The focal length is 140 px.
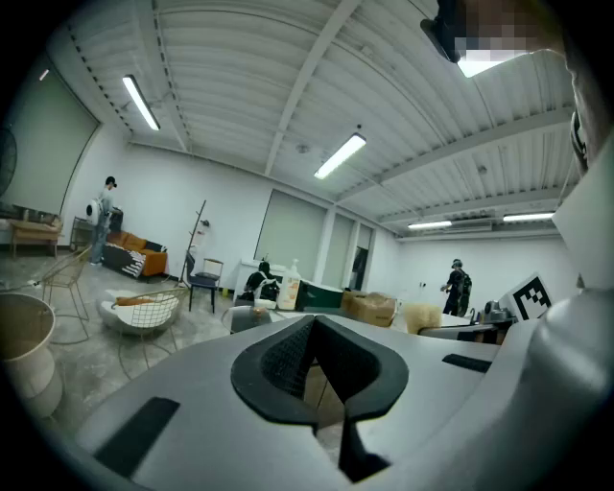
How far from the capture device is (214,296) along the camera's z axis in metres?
1.906

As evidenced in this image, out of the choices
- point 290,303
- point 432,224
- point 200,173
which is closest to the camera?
point 290,303

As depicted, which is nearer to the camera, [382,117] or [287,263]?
[382,117]

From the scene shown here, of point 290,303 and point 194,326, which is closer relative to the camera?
point 290,303

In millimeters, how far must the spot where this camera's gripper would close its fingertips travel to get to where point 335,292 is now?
3311

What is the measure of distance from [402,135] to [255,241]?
3337mm

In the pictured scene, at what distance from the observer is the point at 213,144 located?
238.2 cm

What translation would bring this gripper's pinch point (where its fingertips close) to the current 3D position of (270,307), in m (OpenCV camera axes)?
(-0.251, 0.316, 0.678)

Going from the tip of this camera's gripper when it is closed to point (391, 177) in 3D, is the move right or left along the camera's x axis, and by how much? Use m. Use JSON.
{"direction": "right", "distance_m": 1.427}

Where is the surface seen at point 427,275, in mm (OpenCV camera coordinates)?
(3722, 1029, 3926)

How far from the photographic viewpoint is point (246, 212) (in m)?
3.099

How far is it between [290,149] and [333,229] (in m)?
2.414

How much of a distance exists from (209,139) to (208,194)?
1.163 m

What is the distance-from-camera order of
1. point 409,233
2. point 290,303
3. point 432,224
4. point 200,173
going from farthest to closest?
1. point 409,233
2. point 432,224
3. point 200,173
4. point 290,303

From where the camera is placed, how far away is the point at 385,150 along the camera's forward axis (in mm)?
1902

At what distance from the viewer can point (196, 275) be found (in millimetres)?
2039

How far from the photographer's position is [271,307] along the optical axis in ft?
2.597

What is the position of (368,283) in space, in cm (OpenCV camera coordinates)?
(181.6, 126.3, 438.7)

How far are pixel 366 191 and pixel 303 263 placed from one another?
232.1cm

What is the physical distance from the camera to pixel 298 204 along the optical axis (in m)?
3.757

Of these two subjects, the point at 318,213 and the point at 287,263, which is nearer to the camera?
the point at 287,263

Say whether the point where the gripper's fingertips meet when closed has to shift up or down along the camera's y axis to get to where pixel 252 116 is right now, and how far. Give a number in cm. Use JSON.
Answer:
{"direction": "up", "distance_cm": 199.5}

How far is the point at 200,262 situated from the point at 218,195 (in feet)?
4.896

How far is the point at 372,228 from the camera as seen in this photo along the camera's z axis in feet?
15.397

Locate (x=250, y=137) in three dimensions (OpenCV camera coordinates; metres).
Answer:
(-1.104, -1.929, 2.178)

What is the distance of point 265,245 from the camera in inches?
131.58

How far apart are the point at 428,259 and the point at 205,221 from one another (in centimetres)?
626.7
